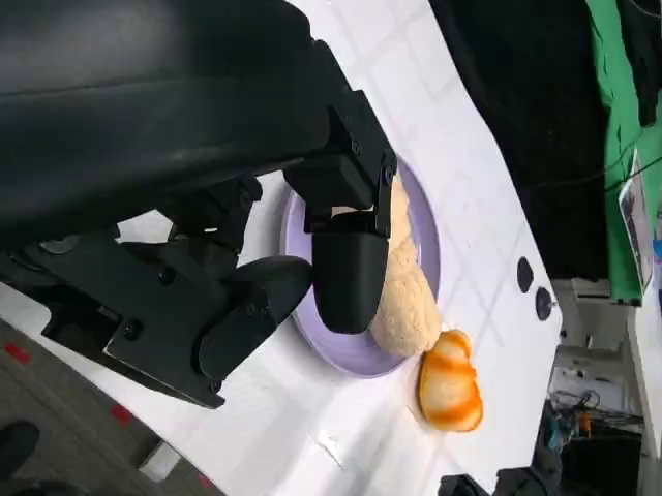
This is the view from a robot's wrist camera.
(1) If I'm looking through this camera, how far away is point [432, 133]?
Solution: about 463 mm
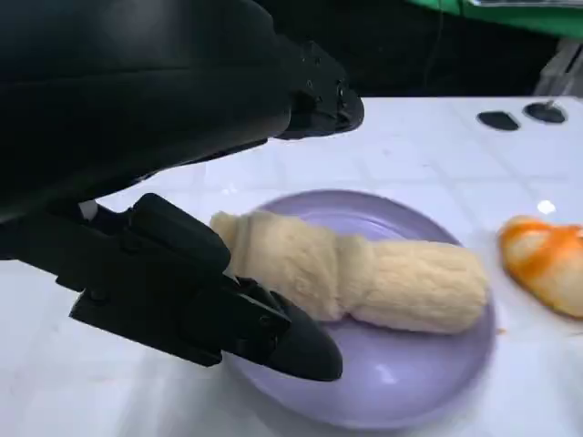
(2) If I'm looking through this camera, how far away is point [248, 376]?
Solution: about 202 mm
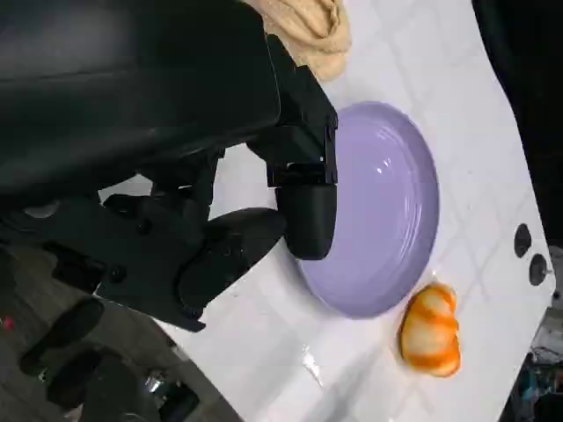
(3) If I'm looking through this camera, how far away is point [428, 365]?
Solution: about 369 mm
